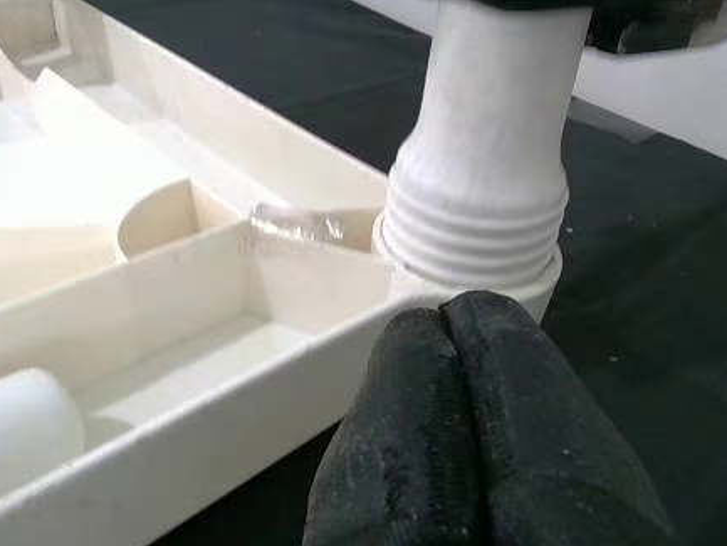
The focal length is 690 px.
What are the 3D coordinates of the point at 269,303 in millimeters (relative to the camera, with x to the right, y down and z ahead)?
(-31, 10, 229)

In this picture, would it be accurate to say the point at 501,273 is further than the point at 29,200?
No

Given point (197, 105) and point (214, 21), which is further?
point (214, 21)

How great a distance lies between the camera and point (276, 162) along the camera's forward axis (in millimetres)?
290

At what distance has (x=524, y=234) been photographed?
0.19 metres

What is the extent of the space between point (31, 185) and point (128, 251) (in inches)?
3.77

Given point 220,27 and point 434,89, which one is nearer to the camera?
point 434,89

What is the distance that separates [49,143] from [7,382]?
17.0 cm

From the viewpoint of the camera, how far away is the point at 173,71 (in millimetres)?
335

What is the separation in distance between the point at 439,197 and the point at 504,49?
0.152 ft

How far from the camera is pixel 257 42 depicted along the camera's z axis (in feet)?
1.58

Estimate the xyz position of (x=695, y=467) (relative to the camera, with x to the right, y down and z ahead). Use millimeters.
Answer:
(108, 63, 216)

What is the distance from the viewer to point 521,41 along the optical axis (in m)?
0.16

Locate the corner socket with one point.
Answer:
(534, 294)

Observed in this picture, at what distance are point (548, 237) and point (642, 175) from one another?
0.710ft

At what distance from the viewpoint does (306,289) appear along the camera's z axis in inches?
8.69

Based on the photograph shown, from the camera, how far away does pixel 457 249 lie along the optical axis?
195 millimetres

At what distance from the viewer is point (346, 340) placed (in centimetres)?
18.1
